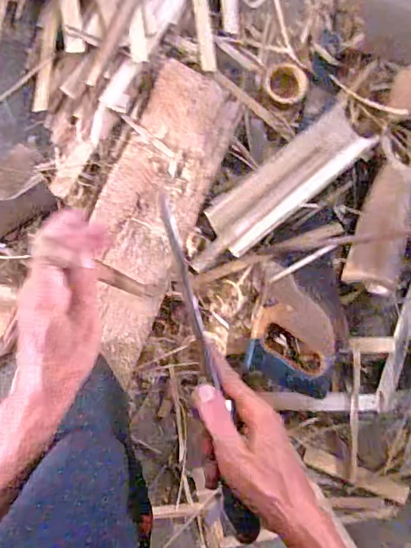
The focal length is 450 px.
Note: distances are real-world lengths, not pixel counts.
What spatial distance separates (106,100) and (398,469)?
612 mm

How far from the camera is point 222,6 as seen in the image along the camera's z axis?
0.621 meters

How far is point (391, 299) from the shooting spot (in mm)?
605

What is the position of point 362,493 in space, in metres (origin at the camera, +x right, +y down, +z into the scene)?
(0.206, 0.287, 0.586)

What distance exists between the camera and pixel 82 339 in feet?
1.091

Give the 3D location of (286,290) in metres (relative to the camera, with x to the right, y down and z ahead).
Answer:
(0.105, 0.022, 0.576)

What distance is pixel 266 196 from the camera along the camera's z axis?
585 millimetres

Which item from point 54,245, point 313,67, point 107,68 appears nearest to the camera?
point 54,245

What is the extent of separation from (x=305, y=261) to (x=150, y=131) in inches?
10.31

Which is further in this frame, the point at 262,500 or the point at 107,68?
the point at 107,68

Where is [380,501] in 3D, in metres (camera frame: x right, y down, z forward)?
(0.229, 0.297, 0.586)

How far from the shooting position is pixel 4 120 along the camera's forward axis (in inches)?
23.03

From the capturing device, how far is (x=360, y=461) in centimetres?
58.8

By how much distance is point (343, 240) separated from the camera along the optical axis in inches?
23.37

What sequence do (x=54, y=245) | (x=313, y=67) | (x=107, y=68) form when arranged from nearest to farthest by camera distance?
1. (x=54, y=245)
2. (x=107, y=68)
3. (x=313, y=67)

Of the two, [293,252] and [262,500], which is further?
[293,252]

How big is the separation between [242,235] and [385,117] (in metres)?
0.263

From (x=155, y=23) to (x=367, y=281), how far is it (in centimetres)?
43.7

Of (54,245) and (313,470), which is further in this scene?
(313,470)

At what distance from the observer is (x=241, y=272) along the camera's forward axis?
57.4 cm

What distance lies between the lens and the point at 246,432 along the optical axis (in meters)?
0.364

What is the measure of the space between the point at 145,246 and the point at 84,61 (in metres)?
0.250

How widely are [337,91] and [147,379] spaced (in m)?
0.466
